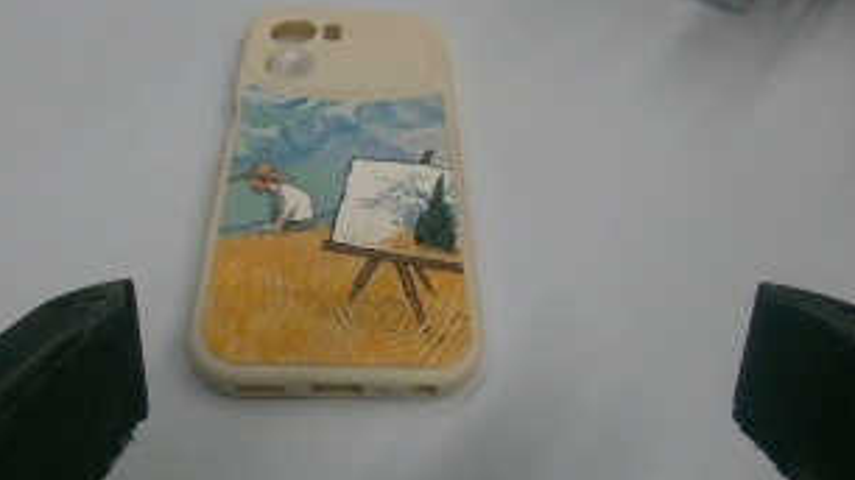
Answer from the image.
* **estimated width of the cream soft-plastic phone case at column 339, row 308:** 79mm
